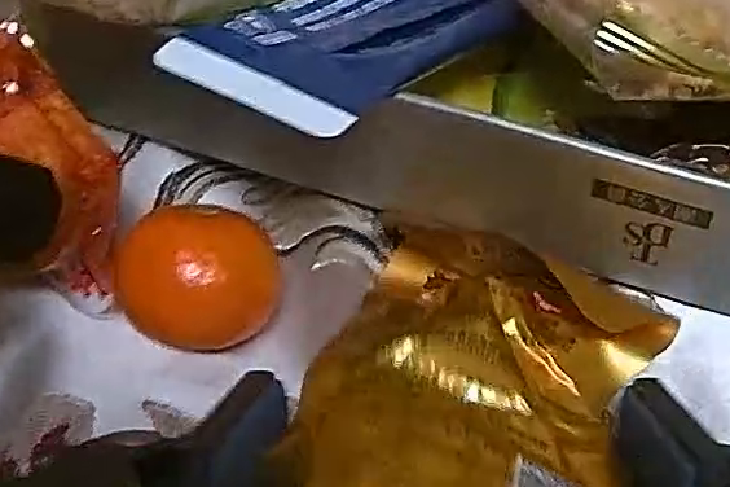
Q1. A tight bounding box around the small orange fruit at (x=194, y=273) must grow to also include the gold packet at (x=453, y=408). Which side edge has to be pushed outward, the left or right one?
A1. right

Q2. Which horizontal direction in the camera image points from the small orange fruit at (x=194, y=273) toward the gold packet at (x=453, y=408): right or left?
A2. right

